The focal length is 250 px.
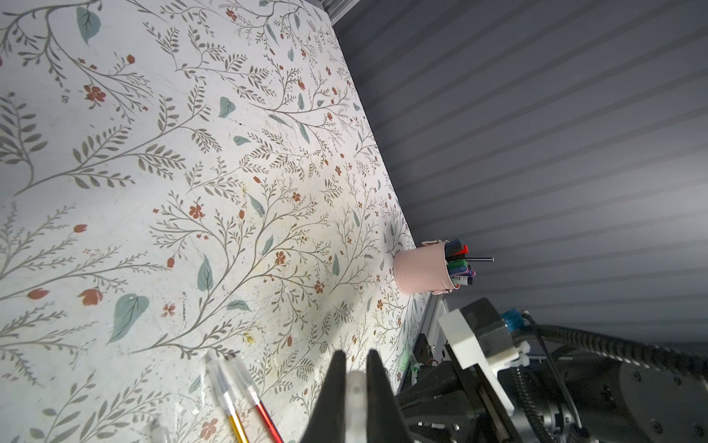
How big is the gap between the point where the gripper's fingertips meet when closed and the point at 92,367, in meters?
0.20

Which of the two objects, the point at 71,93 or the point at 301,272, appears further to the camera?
the point at 301,272

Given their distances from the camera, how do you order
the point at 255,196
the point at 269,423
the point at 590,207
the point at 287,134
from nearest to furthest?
the point at 269,423
the point at 255,196
the point at 287,134
the point at 590,207

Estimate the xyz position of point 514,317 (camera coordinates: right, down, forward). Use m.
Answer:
(0.129, 0.072, 0.199)

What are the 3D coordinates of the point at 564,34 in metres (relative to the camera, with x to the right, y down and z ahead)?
(0.391, -0.323, 0.458)

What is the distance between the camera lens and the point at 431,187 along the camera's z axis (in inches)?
26.13

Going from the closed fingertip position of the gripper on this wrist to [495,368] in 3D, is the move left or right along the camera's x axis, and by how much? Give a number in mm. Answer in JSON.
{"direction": "right", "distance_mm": 116}

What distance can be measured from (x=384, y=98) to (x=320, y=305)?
0.52m

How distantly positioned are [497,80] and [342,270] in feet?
1.62

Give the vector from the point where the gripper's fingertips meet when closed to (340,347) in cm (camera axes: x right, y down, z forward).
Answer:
(-1.8, 12.1, 26.6)

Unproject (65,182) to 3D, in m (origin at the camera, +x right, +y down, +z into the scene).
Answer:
(-0.207, -0.026, 0.178)

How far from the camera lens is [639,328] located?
1.835 ft

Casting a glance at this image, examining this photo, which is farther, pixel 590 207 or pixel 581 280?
pixel 581 280

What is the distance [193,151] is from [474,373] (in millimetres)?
346

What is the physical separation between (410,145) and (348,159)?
23.1 centimetres

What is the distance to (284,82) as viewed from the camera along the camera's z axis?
395 millimetres

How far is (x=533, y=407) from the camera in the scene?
0.698 feet

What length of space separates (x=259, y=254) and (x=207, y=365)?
0.11 m

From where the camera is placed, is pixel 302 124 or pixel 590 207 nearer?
pixel 302 124

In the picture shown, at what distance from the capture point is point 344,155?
0.49m

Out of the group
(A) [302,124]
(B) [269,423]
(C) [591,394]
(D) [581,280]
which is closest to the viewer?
(C) [591,394]

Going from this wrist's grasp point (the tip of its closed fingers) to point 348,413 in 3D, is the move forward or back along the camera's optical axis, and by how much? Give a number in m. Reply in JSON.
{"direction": "back", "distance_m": 0.022}

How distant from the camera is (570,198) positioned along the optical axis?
0.54 meters

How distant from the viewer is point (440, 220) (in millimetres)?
682

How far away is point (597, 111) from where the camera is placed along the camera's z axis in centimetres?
47.1

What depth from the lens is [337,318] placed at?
0.37 metres

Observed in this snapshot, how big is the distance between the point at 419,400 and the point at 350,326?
16.6 cm
